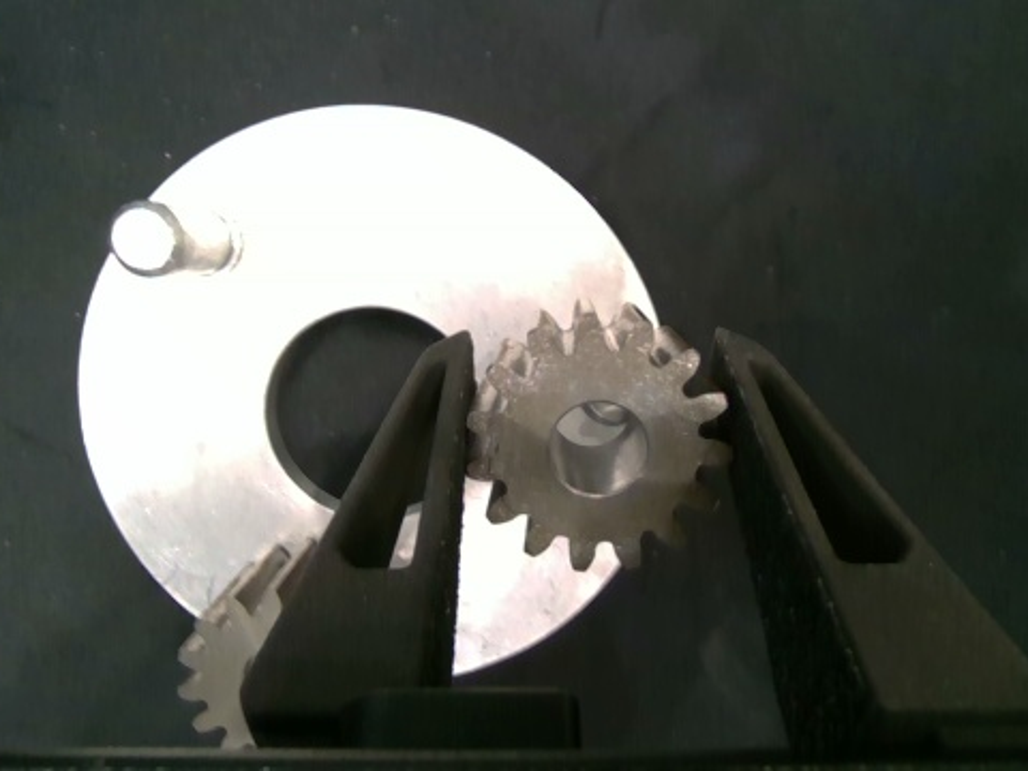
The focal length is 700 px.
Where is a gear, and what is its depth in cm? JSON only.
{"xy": [594, 386], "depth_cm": 10.3}
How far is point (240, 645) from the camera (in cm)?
14.5
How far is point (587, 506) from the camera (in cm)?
10.6
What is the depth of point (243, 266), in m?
0.159
